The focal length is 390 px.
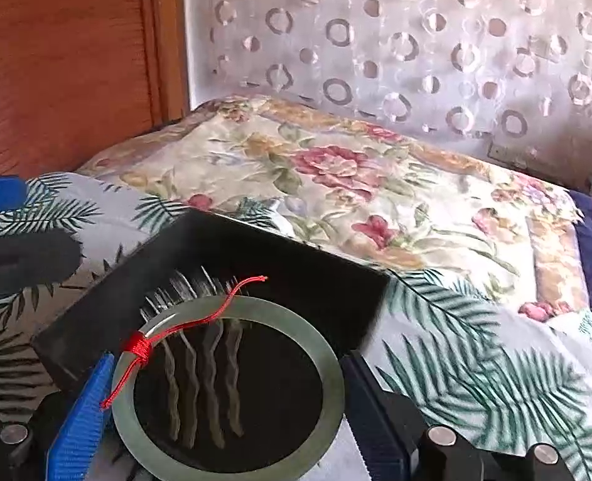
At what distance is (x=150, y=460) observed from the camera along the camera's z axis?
87mm

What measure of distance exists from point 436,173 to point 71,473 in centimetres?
116.1

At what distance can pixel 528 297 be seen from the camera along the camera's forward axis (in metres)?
0.684

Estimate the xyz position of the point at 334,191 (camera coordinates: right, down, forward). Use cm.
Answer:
(9.7, -12.0, 94.0)

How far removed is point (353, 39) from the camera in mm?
1753

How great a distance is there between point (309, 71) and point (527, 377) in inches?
77.98

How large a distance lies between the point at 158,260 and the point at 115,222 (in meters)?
0.129

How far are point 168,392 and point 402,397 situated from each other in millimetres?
70

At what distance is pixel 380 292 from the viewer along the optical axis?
0.612ft

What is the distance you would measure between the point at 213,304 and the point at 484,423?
0.170 metres

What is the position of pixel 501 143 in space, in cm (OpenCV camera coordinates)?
(107.0, -49.4, 173.8)

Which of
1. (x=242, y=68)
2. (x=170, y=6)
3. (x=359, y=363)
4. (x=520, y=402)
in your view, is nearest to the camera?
(x=359, y=363)

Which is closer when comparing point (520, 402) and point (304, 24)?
point (520, 402)

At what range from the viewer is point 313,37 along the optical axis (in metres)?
1.813

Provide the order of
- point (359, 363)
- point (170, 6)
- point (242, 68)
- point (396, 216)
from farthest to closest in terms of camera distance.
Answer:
1. point (242, 68)
2. point (170, 6)
3. point (396, 216)
4. point (359, 363)

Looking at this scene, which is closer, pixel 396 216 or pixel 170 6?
pixel 396 216

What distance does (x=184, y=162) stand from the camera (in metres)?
0.942

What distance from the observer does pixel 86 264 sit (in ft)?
0.868

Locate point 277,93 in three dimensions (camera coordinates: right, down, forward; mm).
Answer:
(-84, -818, 2057)

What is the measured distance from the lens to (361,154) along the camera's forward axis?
1147mm

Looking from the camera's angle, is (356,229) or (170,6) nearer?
(356,229)

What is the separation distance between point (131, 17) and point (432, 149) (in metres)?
1.058

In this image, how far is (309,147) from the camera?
3.787 feet
